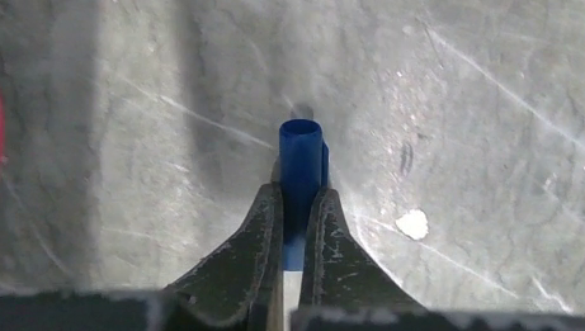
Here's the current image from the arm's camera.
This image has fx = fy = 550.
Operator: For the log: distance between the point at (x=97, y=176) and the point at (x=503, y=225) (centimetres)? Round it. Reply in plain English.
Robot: approx 12 cm
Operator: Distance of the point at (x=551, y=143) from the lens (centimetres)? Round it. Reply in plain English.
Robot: Around 15 cm.
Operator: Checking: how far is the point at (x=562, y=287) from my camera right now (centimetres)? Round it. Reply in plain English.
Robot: The point at (x=562, y=287) sits about 18 cm away.
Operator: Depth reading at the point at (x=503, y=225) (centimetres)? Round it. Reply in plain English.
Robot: Somewhere near 16 cm.
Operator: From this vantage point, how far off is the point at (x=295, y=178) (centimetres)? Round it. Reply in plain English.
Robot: The depth is 14 cm.
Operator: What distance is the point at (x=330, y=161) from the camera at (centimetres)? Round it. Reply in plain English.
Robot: Around 15 cm.
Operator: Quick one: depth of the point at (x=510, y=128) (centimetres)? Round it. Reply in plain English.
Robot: Estimated at 15 cm.
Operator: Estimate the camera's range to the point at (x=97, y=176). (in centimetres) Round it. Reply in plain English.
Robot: Around 15 cm.
